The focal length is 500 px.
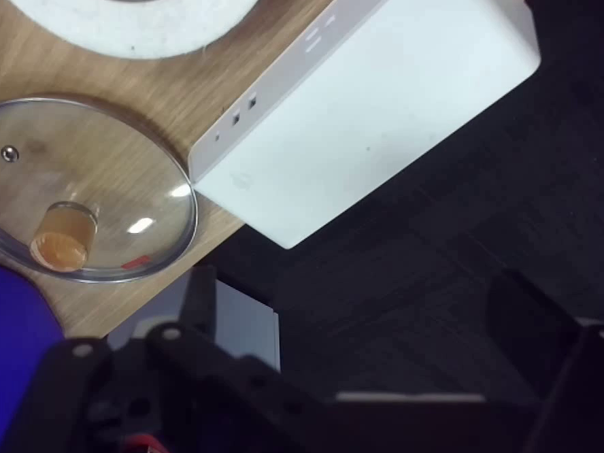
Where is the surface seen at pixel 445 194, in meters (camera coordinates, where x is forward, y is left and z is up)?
(1.351, -0.377, 0.085)

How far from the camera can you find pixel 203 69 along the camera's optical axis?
284mm

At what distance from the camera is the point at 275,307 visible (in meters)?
1.68

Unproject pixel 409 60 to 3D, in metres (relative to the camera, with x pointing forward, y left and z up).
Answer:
(0.228, -0.048, 0.074)

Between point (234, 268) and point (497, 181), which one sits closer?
point (497, 181)

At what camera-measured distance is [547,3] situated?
101.0 cm

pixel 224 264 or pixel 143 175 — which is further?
pixel 224 264

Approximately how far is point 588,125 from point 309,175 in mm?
1165

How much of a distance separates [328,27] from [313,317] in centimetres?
154.4

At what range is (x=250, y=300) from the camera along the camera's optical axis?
1.65 meters

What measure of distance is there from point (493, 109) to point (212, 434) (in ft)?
3.97

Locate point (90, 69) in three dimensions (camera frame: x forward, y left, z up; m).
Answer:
(0.279, 0.122, 0.091)

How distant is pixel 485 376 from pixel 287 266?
99.2 centimetres

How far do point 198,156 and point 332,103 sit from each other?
0.305 feet

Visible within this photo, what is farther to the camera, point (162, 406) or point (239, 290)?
point (239, 290)

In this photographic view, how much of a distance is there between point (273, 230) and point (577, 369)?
8.22 inches

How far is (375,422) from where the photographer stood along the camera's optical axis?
8.8 centimetres

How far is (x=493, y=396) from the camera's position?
2.11 metres

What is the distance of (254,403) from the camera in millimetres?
85

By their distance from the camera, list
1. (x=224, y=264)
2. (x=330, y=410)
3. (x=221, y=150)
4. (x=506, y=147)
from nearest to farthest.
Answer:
(x=330, y=410) → (x=221, y=150) → (x=506, y=147) → (x=224, y=264)

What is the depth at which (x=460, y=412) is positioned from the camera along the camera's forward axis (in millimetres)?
96

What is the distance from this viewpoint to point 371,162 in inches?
10.42

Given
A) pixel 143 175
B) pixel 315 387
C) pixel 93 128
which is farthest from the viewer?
pixel 315 387
